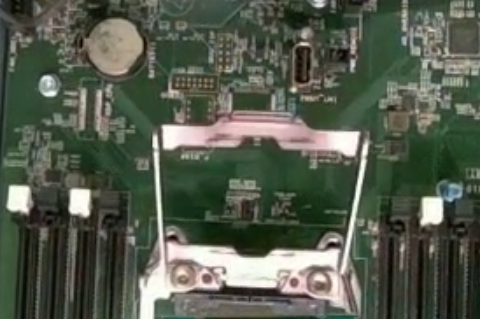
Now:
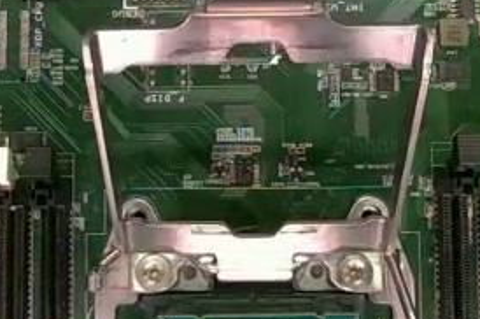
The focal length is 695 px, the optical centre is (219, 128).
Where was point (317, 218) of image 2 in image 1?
[296, 246]
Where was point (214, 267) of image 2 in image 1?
[224, 276]
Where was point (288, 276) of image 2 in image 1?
[274, 284]
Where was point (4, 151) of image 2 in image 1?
[87, 192]
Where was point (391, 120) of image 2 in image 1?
[351, 179]
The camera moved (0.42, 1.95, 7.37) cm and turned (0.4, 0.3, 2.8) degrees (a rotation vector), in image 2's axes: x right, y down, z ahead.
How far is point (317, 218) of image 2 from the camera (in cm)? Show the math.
Same point in image 1: (296, 246)
Lens distortion: small
Without the rotation = (296, 246) rotated by (-0.4, -0.3, -2.8) degrees = (298, 247)
Disparity in y = 247 - 218 = 29 px
Pixels from centre = 247 - 128 = 119 px
Depth = (focal length × move down - pixels from centre × move ahead) / disparity = (695 × 1.95 - 119 × 7.37) / 29 = (1355.25 - 877.03) / 29 = 478.22 / 29 = 16.5 cm
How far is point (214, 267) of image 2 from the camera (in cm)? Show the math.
Same point in image 1: (224, 276)
Lens distortion: small
Without the rotation = (224, 276) rotated by (-0.4, -0.3, -2.8) degrees = (228, 281)
Disparity in x = 228 - 214 = 14 px
Pixels from centre = 228 - 219 = 9 px
Depth = (focal length × move right - pixels from centre × move ahead) / disparity = (695 × 0.42 - 9 × 7.37) / 14 = (291.9 - 66.33) / 14 = 225.57 / 14 = 16.1 cm
